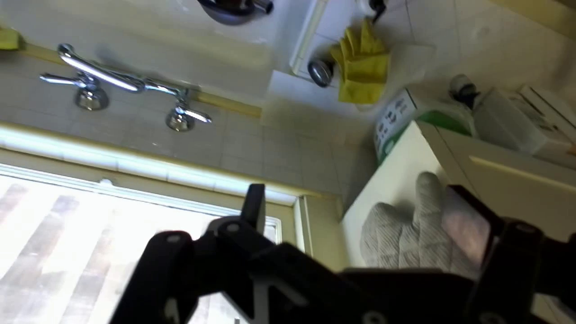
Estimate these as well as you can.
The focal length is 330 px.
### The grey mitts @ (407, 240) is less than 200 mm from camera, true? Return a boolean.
False

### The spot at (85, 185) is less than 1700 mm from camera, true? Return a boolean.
True

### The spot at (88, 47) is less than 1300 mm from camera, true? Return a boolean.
True

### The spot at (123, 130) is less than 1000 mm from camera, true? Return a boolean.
True

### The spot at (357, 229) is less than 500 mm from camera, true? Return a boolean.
False

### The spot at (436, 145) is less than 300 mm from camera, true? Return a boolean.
False

